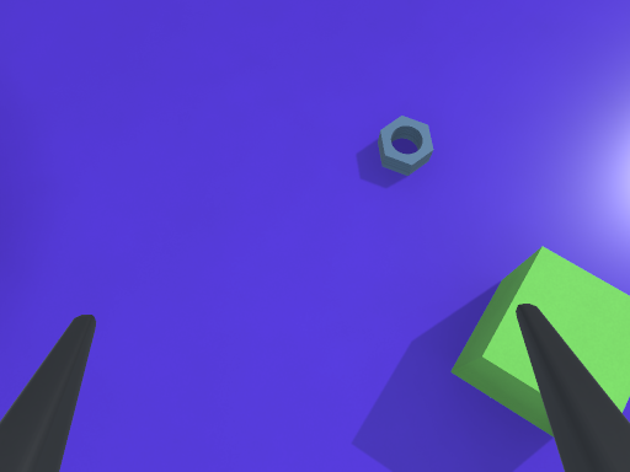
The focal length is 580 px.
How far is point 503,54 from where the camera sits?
9.94 inches

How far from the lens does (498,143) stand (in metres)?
0.238

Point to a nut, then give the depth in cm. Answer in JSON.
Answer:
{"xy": [409, 133], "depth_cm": 23.4}

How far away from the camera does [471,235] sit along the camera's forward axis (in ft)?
0.737

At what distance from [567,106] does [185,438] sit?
0.201m

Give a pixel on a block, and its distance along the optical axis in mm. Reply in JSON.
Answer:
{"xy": [575, 317], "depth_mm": 173}

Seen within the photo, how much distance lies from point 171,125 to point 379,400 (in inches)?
5.40

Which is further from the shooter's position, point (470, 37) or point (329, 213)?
point (470, 37)

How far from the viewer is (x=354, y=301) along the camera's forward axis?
216 millimetres

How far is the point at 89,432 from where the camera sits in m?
0.200

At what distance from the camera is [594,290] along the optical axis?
176 mm

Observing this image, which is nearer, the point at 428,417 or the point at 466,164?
the point at 428,417

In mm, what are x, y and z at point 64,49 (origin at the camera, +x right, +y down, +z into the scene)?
(-109, -81, 252)

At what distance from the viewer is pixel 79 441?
0.652ft

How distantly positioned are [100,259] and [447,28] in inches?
6.98

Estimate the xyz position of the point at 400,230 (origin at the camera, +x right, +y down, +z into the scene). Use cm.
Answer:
(3.3, -0.2, 22.5)

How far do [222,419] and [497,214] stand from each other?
130mm

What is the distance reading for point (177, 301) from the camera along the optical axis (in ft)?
0.706

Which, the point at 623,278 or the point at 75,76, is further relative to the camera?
the point at 75,76
